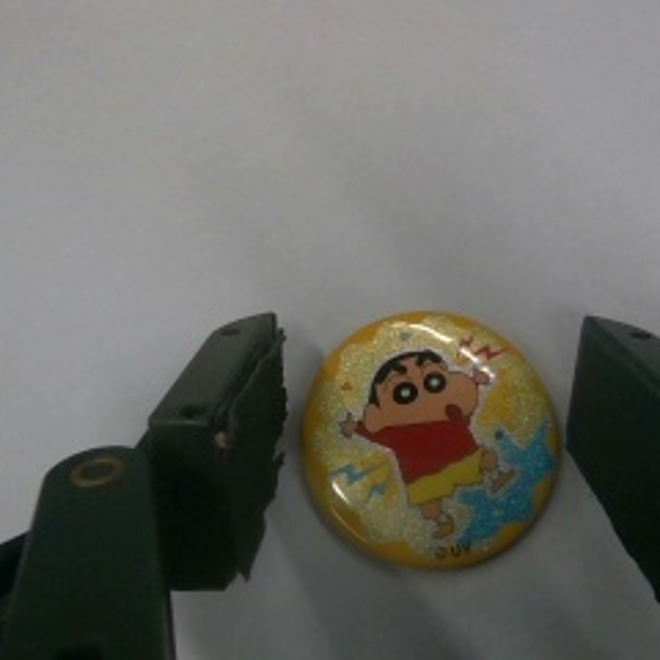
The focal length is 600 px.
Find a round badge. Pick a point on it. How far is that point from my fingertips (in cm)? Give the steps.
Where the fingertips would meet: pixel (414, 364), depth ≈ 11.2 cm
Round badge: pixel (430, 430), depth ≈ 10.2 cm
Forward = object depth - fingertip depth = 10.2 - 11.2 = -1.0 cm
Right of the fingertips ≈ 0.2 cm
Down from the fingertips ≈ 1.1 cm
Distance = √(forward² + right² + down²) = √((-1.0)² + 0.2² + 1.1²) = 1.5 cm
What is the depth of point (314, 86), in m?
0.14
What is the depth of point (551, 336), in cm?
11.5
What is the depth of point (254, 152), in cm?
13.1
